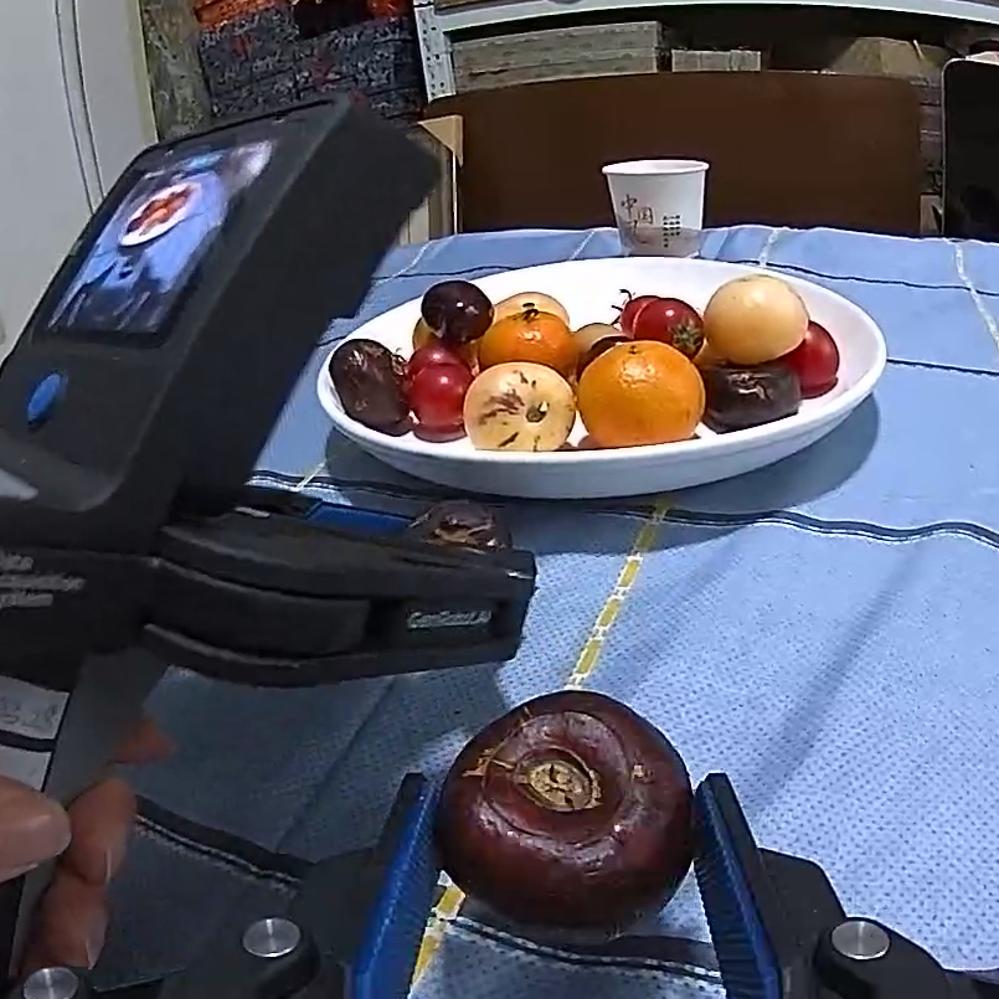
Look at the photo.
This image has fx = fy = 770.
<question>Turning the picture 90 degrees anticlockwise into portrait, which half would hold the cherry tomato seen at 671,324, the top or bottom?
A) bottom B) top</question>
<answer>B) top</answer>
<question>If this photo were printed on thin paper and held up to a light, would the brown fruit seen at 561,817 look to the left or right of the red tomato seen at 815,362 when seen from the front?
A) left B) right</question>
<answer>A) left</answer>
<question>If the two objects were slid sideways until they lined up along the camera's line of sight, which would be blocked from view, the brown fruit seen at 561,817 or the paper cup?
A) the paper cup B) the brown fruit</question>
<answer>A) the paper cup</answer>
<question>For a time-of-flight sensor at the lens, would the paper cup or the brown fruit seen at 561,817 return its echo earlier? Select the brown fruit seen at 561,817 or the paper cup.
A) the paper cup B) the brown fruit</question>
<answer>B) the brown fruit</answer>
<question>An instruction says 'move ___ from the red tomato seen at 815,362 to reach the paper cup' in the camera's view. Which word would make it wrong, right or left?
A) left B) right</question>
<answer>B) right</answer>
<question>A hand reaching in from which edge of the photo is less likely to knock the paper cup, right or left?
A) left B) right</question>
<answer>A) left</answer>
